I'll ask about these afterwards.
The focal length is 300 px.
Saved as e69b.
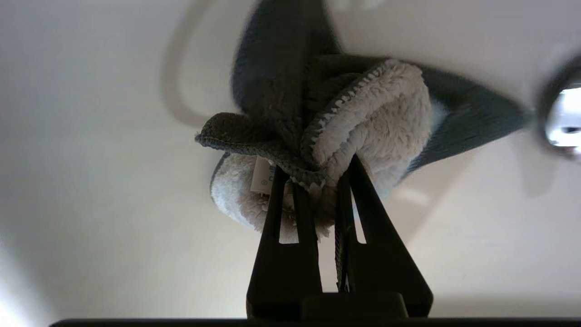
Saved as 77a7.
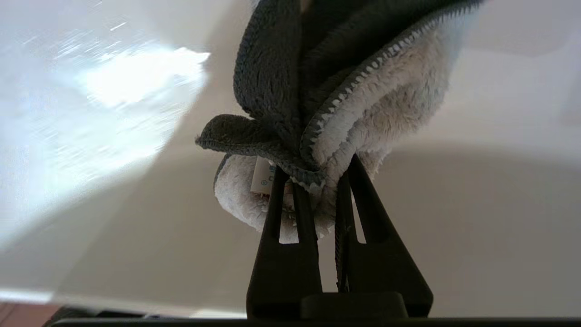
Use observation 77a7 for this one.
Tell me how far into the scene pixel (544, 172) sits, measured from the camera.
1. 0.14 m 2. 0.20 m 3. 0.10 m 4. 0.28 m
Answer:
2.
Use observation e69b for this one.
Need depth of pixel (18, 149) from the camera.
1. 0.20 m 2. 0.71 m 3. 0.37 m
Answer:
1.
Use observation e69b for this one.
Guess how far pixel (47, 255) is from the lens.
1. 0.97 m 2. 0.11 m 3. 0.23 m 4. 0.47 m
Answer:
3.
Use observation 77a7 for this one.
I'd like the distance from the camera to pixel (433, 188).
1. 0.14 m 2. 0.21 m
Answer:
2.
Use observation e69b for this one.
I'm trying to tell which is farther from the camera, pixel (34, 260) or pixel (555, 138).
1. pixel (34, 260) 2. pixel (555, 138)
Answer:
1.
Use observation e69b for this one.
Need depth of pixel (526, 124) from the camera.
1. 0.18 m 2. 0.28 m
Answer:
1.
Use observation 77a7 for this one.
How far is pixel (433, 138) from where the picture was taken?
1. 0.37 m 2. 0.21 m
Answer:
2.
